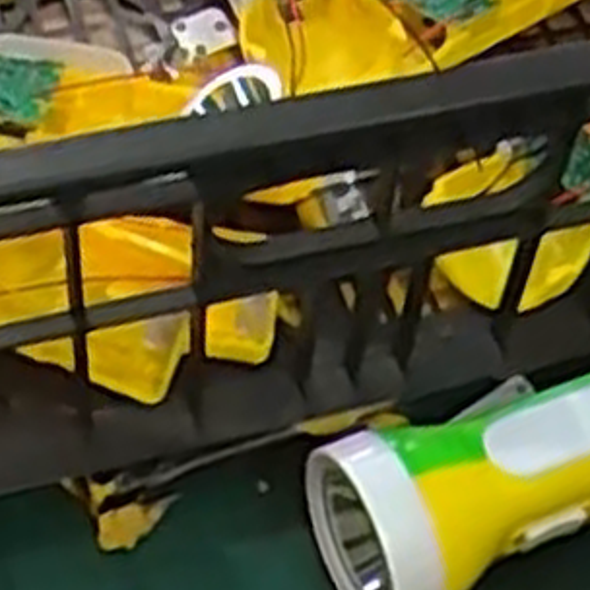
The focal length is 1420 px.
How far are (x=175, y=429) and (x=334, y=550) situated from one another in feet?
0.19

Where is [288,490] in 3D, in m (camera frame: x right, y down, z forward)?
(-0.002, 0.058, 0.427)

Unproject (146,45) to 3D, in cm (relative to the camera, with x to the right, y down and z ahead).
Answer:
(-5.5, -9.2, 51.7)

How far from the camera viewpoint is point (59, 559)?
412 millimetres

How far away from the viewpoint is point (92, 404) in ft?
1.35

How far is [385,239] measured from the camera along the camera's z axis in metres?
0.37

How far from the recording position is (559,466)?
1.289 feet

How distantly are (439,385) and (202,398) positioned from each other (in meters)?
0.07

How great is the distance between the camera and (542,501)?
1.291ft

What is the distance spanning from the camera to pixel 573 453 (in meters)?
0.40

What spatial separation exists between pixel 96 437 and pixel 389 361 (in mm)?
91

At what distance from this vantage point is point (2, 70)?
46.4cm

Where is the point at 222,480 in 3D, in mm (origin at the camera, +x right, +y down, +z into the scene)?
(-22, 55, 425)

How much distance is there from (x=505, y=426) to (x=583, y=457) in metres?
0.02

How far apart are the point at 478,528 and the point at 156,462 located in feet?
0.31

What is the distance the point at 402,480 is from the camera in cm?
38.1

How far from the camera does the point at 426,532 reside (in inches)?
14.90
